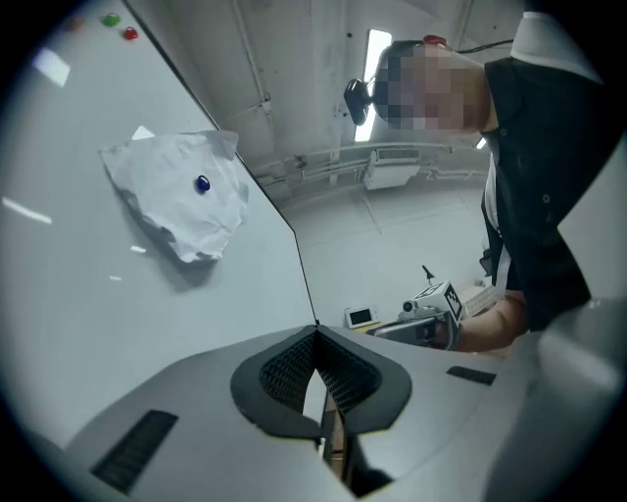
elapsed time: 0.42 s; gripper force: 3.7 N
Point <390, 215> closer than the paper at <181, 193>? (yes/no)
no
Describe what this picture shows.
A fisheye view from a gripper shows a crumpled sheet held on a whiteboard by a blue magnet, with a person in dark clothing standing to the right.
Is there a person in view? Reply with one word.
Yes
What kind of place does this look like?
An indoor room with white walls
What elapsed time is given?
0.42 s
